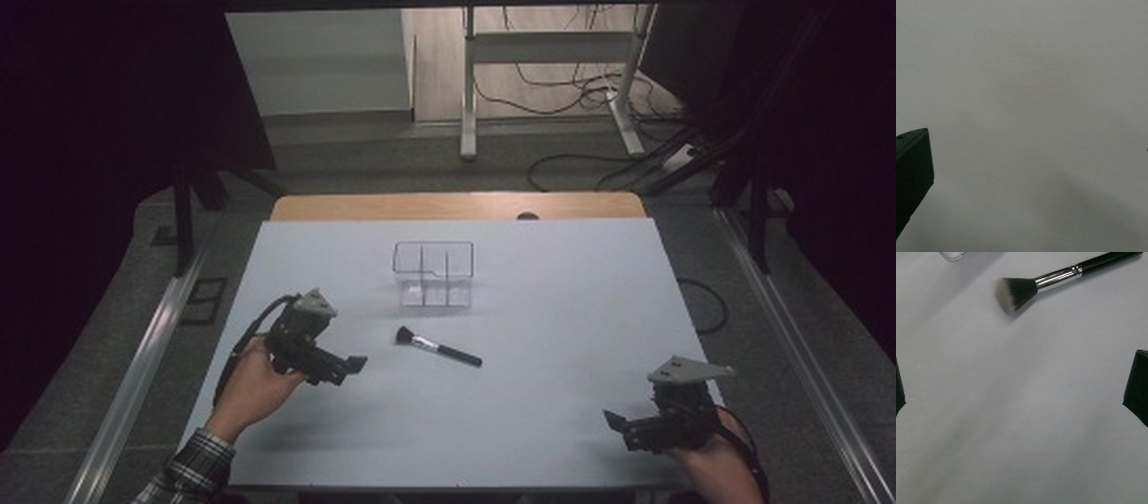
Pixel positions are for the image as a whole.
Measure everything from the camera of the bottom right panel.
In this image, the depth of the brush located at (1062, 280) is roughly 20.2 cm.
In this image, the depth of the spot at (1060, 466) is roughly 16.5 cm.
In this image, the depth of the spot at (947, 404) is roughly 16.5 cm.
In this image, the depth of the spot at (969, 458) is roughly 15.7 cm.
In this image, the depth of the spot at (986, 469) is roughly 15.7 cm.
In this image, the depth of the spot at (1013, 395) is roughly 17.4 cm.
